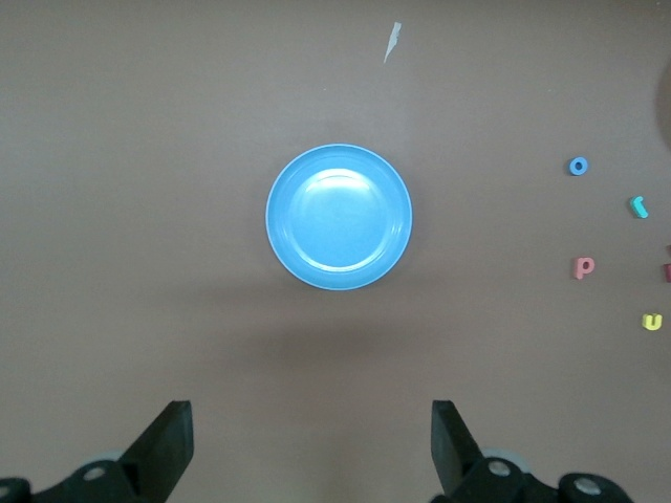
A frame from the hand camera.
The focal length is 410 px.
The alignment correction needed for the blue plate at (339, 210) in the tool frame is 1.0 centimeters right and 9.0 centimeters up.
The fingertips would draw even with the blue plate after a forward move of 41.2 centimeters.
